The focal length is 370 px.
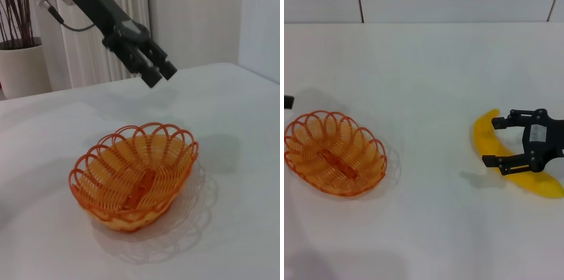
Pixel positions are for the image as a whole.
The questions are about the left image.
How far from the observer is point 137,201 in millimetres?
392

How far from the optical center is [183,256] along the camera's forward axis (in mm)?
324

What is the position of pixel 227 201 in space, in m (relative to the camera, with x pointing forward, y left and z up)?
(0.385, -0.092, -0.065)

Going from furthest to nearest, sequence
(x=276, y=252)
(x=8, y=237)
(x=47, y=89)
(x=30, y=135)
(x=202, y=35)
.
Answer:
(x=47, y=89) → (x=202, y=35) → (x=30, y=135) → (x=8, y=237) → (x=276, y=252)

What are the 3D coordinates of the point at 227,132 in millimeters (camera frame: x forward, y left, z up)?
(522, -125, 10)

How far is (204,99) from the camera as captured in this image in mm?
643

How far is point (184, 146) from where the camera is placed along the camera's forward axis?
43.4 centimetres

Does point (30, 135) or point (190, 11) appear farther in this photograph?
point (190, 11)

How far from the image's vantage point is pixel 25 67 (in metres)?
2.062

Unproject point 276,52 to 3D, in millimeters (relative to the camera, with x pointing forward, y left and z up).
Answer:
(678, -254, 164)

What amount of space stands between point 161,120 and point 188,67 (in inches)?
39.29

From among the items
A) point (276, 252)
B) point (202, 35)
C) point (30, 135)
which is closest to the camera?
point (276, 252)

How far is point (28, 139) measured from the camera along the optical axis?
565 mm

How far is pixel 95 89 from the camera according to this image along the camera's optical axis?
2.419 ft

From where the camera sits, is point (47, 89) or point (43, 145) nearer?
point (43, 145)

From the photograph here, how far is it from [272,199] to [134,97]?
36.8 cm

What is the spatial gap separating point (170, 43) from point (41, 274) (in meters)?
1.452

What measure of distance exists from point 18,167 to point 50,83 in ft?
5.757

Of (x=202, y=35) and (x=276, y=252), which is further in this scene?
(x=202, y=35)

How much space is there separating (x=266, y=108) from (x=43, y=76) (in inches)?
68.73

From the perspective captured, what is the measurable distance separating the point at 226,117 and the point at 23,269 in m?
0.366

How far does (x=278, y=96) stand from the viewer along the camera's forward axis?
62.7cm

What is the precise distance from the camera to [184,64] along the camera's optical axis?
156.7 centimetres
